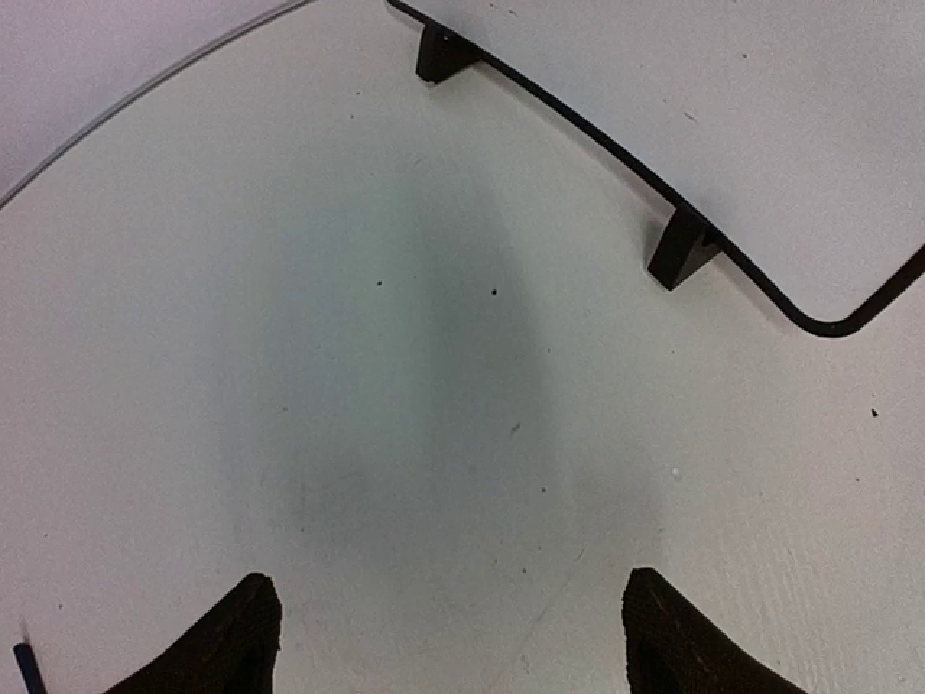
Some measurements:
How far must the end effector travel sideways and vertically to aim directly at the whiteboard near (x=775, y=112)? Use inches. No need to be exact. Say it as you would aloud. right by four inches / up by four inches
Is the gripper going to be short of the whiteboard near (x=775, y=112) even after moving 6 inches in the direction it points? nope
